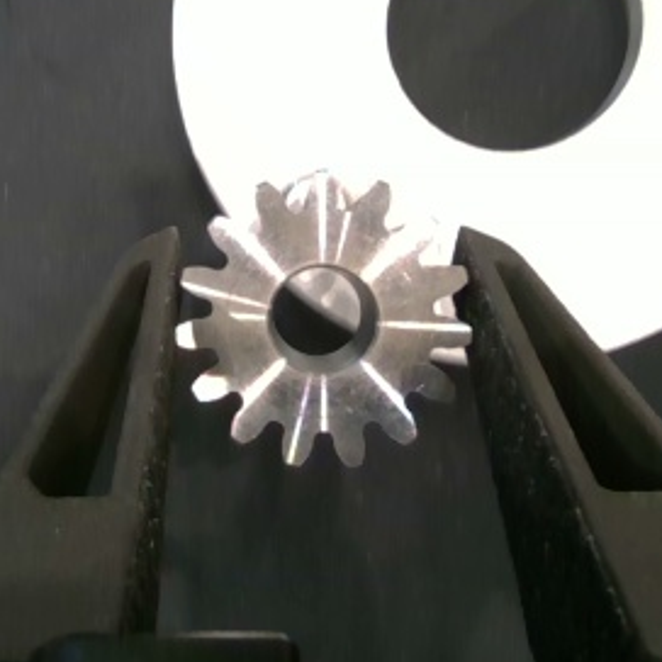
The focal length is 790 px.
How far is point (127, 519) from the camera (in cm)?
7.3
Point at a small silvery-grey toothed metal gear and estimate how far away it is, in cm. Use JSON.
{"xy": [320, 251], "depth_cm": 10.8}
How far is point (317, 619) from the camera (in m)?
0.185
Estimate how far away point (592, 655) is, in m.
0.071
